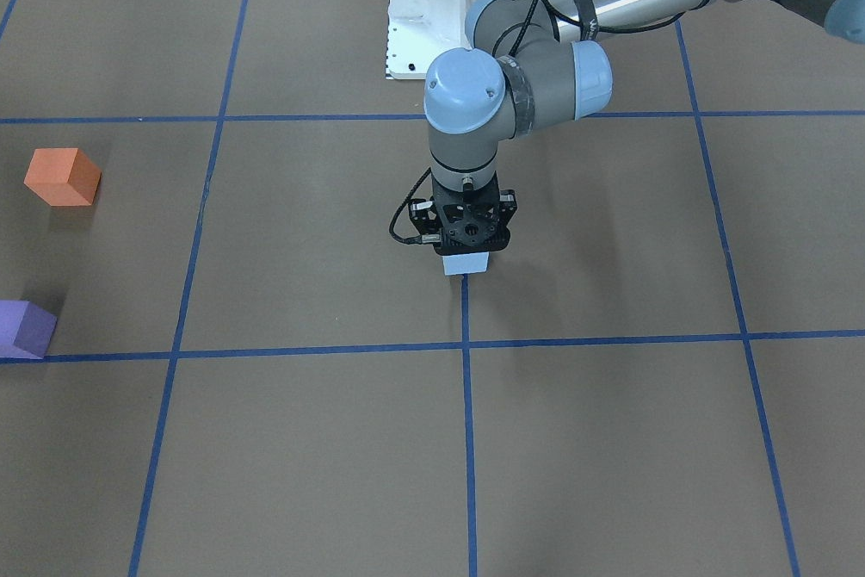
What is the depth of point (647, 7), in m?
0.713
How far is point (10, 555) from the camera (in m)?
0.700
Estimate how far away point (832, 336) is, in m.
0.868
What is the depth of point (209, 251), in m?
0.877
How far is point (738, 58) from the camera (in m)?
1.082
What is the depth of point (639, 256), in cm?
90.6
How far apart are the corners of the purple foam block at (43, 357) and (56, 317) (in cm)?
5.6
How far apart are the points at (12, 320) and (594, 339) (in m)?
0.758
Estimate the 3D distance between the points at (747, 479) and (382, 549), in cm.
47.3
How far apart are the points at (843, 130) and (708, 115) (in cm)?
23.2
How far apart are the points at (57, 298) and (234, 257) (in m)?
0.243
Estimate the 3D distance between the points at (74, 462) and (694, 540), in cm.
78.6
